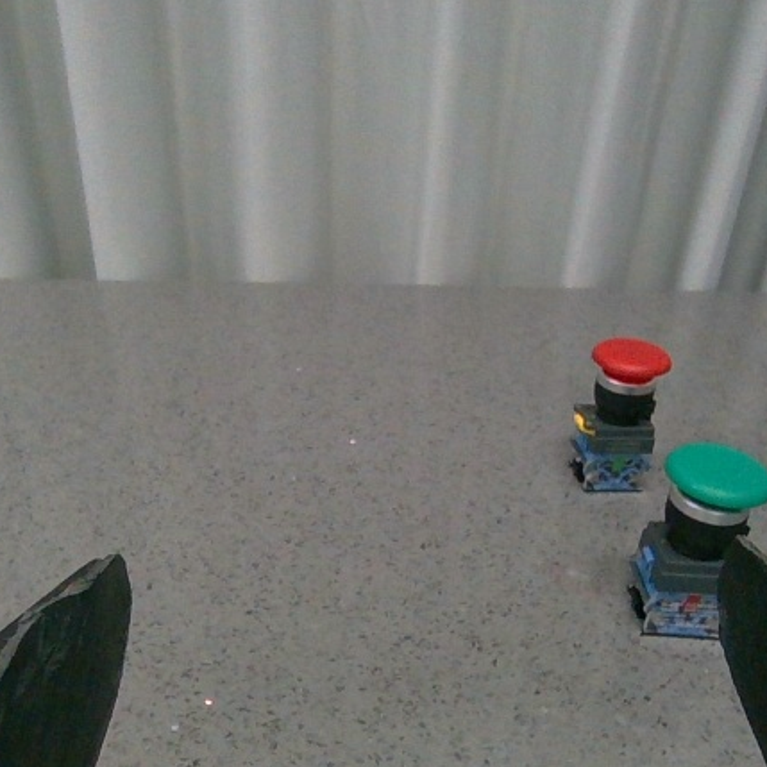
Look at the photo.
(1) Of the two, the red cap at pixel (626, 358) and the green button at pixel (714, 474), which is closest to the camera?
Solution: the green button
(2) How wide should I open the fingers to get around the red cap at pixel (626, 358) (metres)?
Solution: 0.036 metres
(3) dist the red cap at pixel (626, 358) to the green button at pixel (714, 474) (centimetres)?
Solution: 10.2 centimetres
